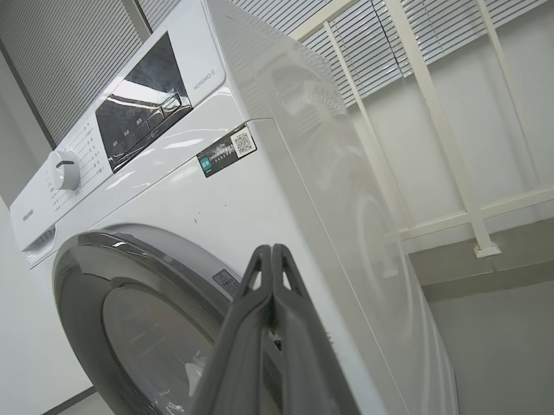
The depth of pixel (419, 231) is 40.6 inches.
The camera sees pixel (515, 325) at a depth of 30.7 inches.
Pixel (457, 97) lies at roughly 35.3 inches from the camera.
Behind pixel (165, 268), at a greater camera distance, sits pixel (546, 190), by 23.0 inches.
The camera is separated from pixel (159, 157) by 11.9 inches.
